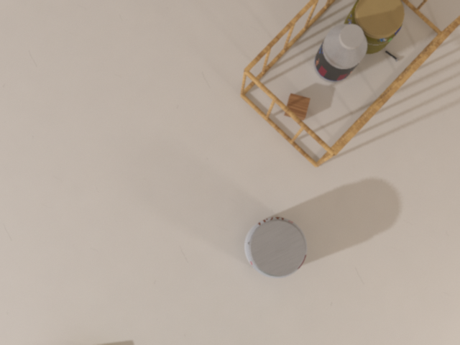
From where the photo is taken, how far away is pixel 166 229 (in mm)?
1150

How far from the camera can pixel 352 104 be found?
3.830 feet

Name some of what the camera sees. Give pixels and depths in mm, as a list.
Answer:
- bottle [340, 52]: 1031 mm

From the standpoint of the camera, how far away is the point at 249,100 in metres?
1.16

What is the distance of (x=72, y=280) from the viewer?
3.750ft

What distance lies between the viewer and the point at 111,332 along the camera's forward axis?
1.14 metres

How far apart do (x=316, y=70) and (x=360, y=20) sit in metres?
0.12

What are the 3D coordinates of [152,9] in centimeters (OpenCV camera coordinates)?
(-11.5, -24.2, 117.4)

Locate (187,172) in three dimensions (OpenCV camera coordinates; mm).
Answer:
(-62, -1, 1157)

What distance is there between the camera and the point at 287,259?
3.428 ft

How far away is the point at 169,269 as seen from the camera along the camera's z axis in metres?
1.15

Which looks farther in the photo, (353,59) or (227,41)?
(227,41)

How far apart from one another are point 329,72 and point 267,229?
0.24m

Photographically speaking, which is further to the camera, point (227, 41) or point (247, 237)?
point (227, 41)

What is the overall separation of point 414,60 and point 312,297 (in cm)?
37.9

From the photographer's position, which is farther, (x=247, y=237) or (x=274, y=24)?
(x=274, y=24)

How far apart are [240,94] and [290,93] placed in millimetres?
75

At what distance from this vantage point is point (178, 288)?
114.4 cm
